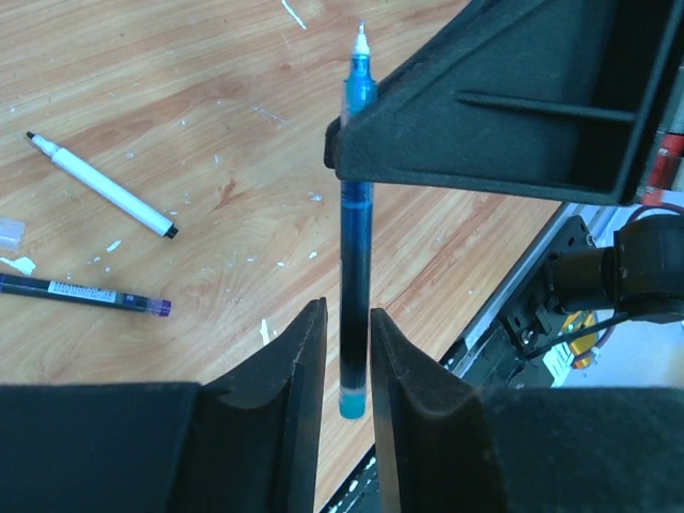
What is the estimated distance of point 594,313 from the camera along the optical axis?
0.471 m

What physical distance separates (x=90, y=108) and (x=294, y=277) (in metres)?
0.156

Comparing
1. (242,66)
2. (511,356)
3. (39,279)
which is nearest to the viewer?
(39,279)

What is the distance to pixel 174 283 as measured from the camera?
24.4 cm

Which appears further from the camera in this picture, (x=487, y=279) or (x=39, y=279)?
(x=487, y=279)

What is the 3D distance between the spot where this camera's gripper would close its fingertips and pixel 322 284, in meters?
0.151

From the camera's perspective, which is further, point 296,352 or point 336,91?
point 336,91

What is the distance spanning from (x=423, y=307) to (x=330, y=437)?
128mm

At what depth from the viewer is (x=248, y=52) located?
292 millimetres

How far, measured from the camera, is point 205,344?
9.81 inches

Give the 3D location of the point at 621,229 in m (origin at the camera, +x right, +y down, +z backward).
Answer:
(0.248, -0.028, -0.376)

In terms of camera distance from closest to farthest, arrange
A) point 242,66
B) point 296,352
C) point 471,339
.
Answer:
1. point 296,352
2. point 242,66
3. point 471,339

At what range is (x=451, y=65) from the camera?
10.4 cm

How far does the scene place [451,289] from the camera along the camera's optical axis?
1.216ft

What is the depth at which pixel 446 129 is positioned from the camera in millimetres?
109

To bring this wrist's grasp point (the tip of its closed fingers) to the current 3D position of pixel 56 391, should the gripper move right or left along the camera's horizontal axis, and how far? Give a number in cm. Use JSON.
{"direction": "left", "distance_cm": 2.4}

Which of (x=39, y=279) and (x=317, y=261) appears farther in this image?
(x=317, y=261)

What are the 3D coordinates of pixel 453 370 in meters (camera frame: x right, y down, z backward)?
(0.091, 0.095, -0.360)

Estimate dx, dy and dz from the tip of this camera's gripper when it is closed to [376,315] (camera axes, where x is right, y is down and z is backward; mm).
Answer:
(9, -2, 22)

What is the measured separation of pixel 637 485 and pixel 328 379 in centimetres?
27.2

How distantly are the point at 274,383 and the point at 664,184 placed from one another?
0.115 m

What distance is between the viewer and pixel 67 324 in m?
0.213

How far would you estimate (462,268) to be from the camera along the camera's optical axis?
1.255 ft

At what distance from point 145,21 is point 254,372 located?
0.264 metres

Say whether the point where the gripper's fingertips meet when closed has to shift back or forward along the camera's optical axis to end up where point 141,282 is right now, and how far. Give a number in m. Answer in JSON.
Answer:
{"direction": "forward", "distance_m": 0.085}

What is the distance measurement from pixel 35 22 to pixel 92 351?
7.08 inches

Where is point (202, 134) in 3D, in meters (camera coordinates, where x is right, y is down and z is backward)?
(-0.094, -0.081, -0.266)
